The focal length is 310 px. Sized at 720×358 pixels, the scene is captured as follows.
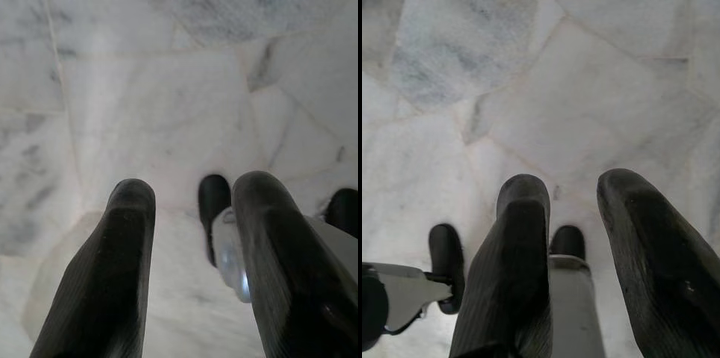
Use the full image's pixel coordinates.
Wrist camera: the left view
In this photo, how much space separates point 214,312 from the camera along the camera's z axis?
65.3 centimetres

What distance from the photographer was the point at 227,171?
2.063ft

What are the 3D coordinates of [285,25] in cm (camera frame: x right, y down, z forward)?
(21.4, -30.8, 60.4)

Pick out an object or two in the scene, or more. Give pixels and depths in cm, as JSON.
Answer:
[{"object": "marble floor", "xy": [156, 103], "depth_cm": 61.8}]

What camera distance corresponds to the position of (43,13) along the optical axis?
60.4cm

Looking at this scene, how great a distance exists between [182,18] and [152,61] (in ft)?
0.340

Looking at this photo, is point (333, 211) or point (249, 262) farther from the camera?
point (333, 211)

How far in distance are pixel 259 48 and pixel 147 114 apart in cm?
26.1

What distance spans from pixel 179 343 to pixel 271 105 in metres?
0.546

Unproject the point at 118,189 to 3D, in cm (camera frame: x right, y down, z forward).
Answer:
(-2.2, 0.4, 11.2)

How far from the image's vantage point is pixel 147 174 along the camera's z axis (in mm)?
630

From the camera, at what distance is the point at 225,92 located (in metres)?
0.615

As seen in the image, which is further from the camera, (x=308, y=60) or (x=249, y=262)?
(x=308, y=60)

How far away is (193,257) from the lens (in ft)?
2.107

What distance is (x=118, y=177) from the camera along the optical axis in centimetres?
63.1

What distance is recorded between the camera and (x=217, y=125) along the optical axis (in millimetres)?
621

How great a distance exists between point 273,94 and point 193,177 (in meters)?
0.234
